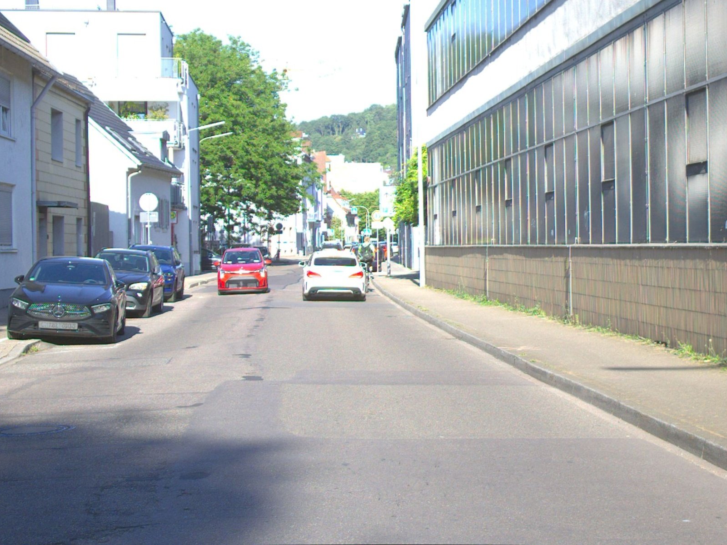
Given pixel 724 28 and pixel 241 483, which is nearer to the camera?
pixel 241 483

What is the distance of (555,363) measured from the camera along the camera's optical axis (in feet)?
64.0

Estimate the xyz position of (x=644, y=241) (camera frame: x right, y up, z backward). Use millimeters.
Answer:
(4076, 445, -22532)

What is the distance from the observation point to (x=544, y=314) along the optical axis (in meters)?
30.3

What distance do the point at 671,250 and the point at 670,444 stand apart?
8.24 metres

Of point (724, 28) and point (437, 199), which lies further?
point (437, 199)

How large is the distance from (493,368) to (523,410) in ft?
17.1

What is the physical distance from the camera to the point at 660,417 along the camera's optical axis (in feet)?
44.1

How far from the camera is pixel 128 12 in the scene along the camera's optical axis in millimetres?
75668

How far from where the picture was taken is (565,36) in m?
28.5

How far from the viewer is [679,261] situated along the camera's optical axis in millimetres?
20248

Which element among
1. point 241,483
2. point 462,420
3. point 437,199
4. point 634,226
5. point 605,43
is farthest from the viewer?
point 437,199

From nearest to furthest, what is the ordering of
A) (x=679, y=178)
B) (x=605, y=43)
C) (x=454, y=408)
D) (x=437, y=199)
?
(x=454, y=408) → (x=679, y=178) → (x=605, y=43) → (x=437, y=199)

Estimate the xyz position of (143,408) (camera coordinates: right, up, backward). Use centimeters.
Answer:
(-216, -133, -1530)

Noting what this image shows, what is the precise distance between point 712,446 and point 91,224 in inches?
1509

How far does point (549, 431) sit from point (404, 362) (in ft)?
26.7

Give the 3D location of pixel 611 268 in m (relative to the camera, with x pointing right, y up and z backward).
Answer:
(3.91, 0.06, -24.52)

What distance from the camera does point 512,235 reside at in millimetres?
35496

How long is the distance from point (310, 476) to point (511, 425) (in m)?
3.71

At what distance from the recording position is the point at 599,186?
26052mm

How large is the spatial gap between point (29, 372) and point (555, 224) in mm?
12587

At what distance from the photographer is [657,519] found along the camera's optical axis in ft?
29.0

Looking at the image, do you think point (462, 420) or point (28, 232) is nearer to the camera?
point (462, 420)
